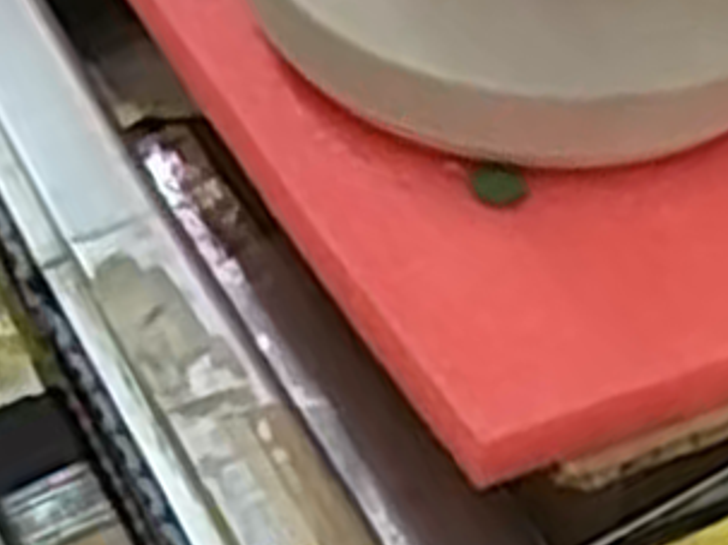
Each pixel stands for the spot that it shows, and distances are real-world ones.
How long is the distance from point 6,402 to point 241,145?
14.8 centimetres

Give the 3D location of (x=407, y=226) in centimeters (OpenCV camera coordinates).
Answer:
(1.3, -1.4, 58.2)

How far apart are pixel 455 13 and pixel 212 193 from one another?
0.20 metres

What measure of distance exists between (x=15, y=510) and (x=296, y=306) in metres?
0.14

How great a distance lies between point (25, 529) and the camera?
64.9cm

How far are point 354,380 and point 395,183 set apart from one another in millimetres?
127

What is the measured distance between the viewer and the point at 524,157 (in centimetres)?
59.4

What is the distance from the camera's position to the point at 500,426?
518mm

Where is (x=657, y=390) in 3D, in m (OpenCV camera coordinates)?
(0.082, 0.033, 0.536)

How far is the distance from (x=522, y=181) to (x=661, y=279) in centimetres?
5.8

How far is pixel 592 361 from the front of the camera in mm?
536

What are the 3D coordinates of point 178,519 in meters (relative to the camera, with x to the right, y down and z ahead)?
(-0.054, 0.072, 0.561)

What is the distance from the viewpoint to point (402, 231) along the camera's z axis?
58.0 cm

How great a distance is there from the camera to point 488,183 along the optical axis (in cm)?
59.1

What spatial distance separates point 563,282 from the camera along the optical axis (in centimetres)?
56.4

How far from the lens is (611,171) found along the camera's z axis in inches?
23.57

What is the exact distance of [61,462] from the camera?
2.181 ft

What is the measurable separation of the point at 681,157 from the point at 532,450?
5.02 inches
